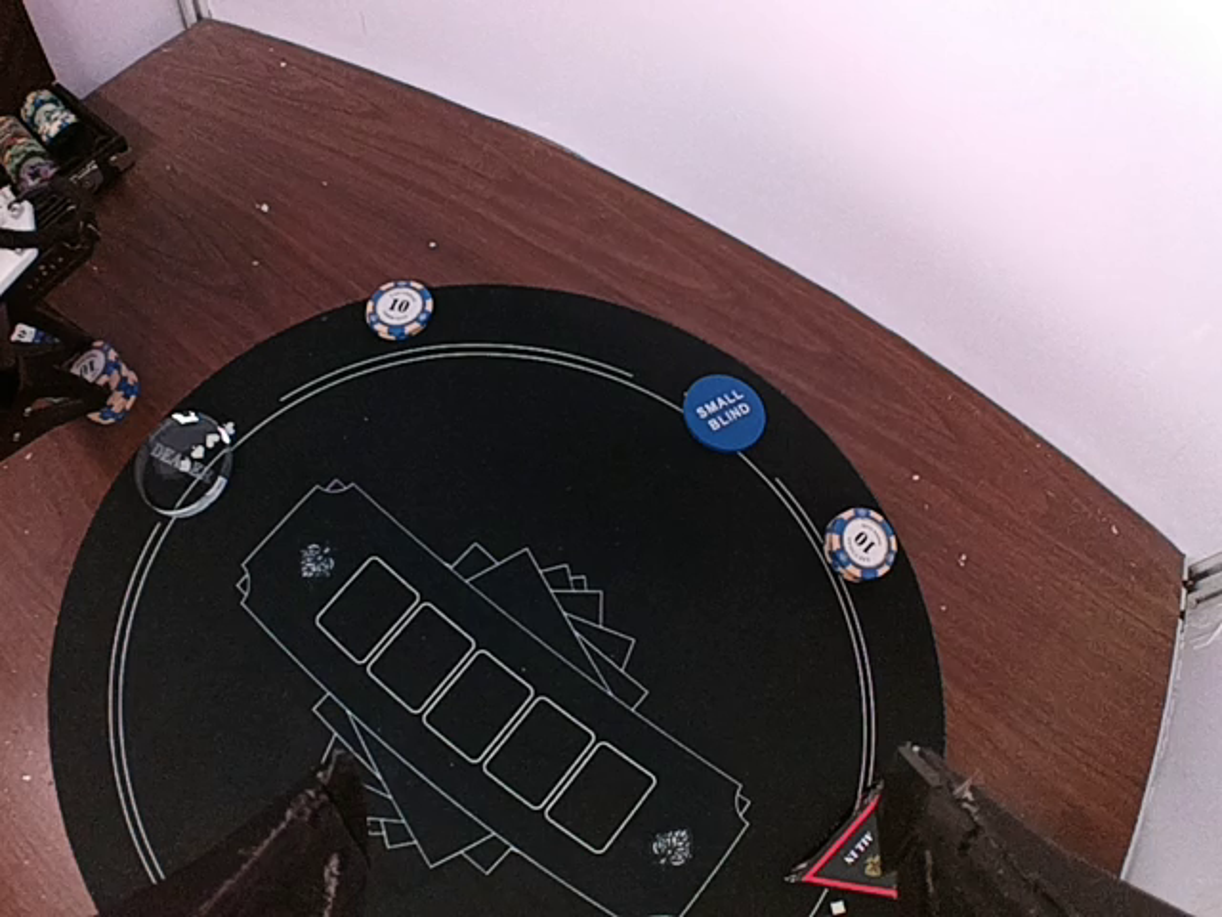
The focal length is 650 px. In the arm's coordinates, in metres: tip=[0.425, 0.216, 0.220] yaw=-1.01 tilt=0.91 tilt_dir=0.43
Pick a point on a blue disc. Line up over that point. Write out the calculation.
Blue disc: at (722, 409)
Going straight down, the gripper lands at: (562, 783)
Gap right in the image ≈ 0.087 m
Gap up in the image ≈ 0.199 m
Image right, in the arm's axes = (cos(yaw), sin(yaw)) = (cos(-1.01), sin(-1.01)) = (0.532, -0.847)
Image up, in the arm's axes = (-sin(yaw), cos(yaw)) = (0.847, 0.532)
Move = gap right × image right + gap up × image up = 0.087 × (0.532, -0.847) + 0.199 × (0.847, 0.532) = (0.215, 0.032) m
New position = tip + move = (0.425, 0.216) + (0.215, 0.032) = (0.640, 0.248) m
Distance to move = √(0.215² + 0.032²) = 0.217 m
Lined up already (within 0.02 m)? 0.217 ≥ 0.02, so no
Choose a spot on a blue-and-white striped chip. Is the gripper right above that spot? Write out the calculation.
Blue-and-white striped chip: at (396, 310)
Going straight down, the gripper lands at: (562, 783)
Gap right in the image ≈ -0.105 m
Gap up in the image ≈ 0.250 m
Image right, in the arm's axes = (cos(yaw), sin(yaw)) = (cos(-1.01), sin(-1.01)) = (0.532, -0.847)
Image up, in the arm's axes = (-sin(yaw), cos(yaw)) = (0.847, 0.532)
Move = gap right × image right + gap up × image up = -0.105 × (0.532, -0.847) + 0.250 × (0.847, 0.532) = (0.156, 0.222) m
New position = tip + move = (0.425, 0.216) + (0.156, 0.222) = (0.581, 0.438) m
Distance to move = √(0.156² + 0.222²) = 0.271 m
Lined up (within 0.02 m)? 0.271 ≥ 0.02, so no
